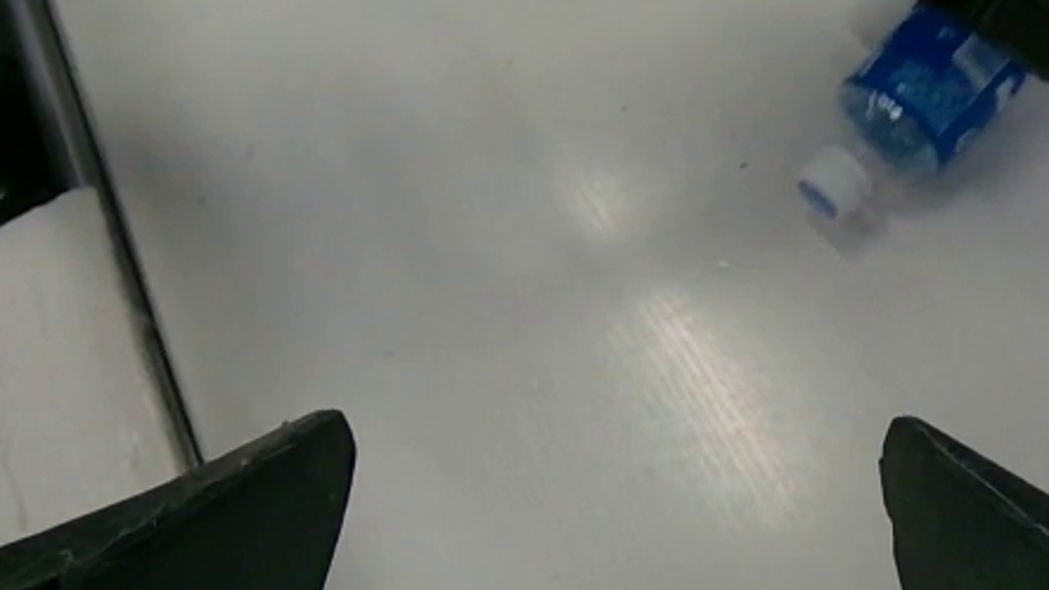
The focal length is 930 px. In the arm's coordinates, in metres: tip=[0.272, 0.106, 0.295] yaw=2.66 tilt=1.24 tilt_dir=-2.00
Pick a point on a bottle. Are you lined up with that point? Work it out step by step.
Bottle: at (931, 88)
Spot straight below the gripper: (732, 586)
Offset right in the picture ≈ 0.097 m
Offset up in the picture ≈ 0.204 m
Picture right, in the arm's axes = (cos(yaw), sin(yaw)) = (cos(2.66), sin(2.66)) = (-0.886, 0.463)
Picture up, in the arm's axes = (-sin(yaw), cos(yaw)) = (-0.463, -0.886)
Move = offset right × picture right + offset up × picture up = 0.097 × (-0.886, 0.463) + 0.204 × (-0.463, -0.886) = (-0.180, -0.136) m
Target = tip + move = (0.272, 0.106) + (-0.180, -0.136) = (0.092, -0.030) m
Length of the move = √((-0.180)² + (-0.136)²) = 0.226 m
Lined up (within 0.02 m)? 0.226 ≥ 0.02, so no
